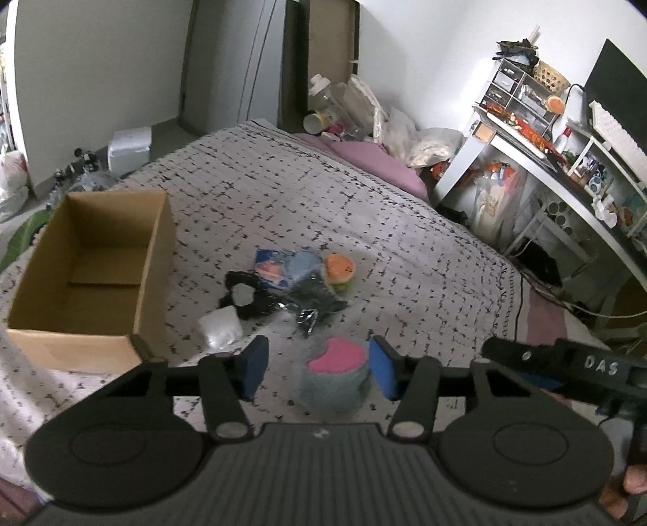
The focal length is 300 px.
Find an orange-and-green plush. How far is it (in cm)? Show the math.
Position in the image: (341, 268)
Endpoints: (325, 257), (350, 281)
Size in pixels = sqrt((350 - 325)^2 + (281 - 257)^2) = 35 px
Actual size ≈ 4.8 cm
Depth = focal length * actual size / size in pixels = 300 * 4.8 / 35 = 41.1 cm
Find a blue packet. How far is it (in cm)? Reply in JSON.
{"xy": [279, 266], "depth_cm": 38.0}
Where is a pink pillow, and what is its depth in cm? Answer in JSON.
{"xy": [376, 161], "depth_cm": 68.2}
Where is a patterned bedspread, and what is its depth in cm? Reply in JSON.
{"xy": [324, 194], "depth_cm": 53.4}
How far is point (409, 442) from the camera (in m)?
0.06
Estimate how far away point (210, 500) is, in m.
0.04
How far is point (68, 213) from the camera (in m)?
0.28
